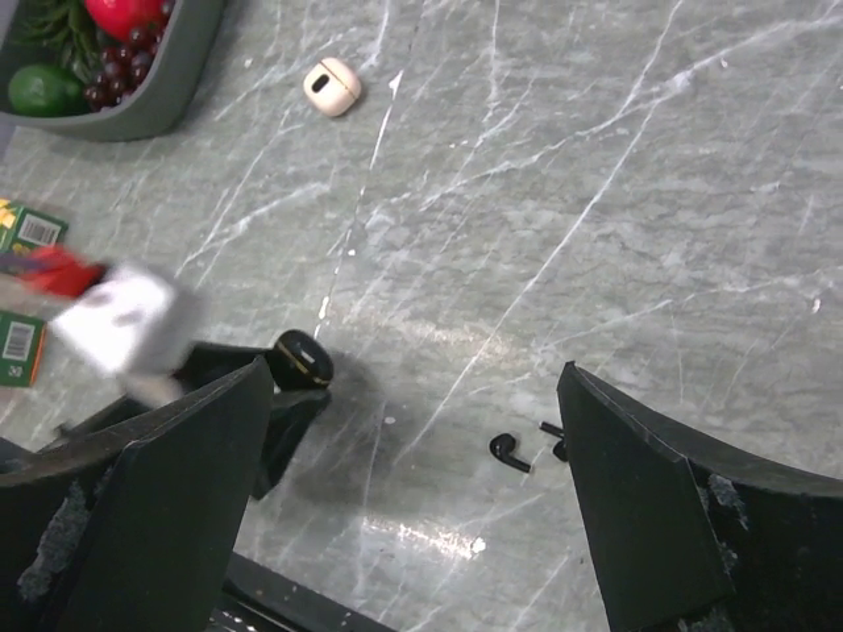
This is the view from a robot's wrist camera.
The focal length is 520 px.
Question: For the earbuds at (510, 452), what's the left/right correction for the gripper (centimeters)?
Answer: right 5.9 cm

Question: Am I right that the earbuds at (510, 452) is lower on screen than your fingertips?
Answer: yes

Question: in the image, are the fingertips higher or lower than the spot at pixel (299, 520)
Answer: higher

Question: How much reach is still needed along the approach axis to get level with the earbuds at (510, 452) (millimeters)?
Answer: 72 mm

